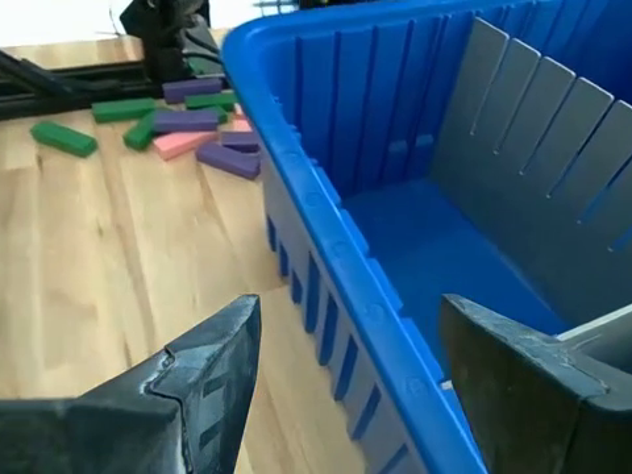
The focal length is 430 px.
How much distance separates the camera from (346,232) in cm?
18.8

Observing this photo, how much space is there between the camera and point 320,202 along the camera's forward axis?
0.652 ft

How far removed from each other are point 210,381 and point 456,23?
0.38m

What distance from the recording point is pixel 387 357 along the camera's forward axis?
0.504 feet

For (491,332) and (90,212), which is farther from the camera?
(90,212)

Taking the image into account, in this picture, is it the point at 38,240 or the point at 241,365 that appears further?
the point at 38,240

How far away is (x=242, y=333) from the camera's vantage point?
0.281 feet

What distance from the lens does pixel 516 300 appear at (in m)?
0.40

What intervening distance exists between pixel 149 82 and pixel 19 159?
7.27 inches

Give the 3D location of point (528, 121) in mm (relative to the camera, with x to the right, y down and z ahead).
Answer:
(176, -96, 353)

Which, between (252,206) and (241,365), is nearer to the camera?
(241,365)

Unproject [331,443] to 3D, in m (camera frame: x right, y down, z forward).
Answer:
(0.011, 0.155, 0.319)

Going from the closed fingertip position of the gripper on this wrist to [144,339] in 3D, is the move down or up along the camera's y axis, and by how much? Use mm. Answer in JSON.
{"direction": "down", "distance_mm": 67}

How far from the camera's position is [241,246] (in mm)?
428

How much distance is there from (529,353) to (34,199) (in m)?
0.50

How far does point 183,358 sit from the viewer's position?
0.07 m

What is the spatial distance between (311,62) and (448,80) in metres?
0.15

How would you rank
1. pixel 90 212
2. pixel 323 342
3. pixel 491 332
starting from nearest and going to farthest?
pixel 491 332 < pixel 323 342 < pixel 90 212

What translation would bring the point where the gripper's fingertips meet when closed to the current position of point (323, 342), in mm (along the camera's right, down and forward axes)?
(-4, 62, 215)

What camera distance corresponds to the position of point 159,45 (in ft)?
1.71

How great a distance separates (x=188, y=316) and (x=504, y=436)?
332mm

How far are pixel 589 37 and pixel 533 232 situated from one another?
8.40 inches

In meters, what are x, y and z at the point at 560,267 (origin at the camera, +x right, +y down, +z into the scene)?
(0.214, 0.027, 0.372)

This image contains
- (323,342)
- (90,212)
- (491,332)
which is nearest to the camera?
(491,332)

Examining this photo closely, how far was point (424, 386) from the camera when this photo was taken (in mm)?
147

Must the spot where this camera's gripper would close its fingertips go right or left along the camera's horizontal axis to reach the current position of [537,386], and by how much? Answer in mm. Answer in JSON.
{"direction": "right", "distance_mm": 25}

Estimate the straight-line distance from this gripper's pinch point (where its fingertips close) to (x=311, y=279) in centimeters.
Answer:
19.8
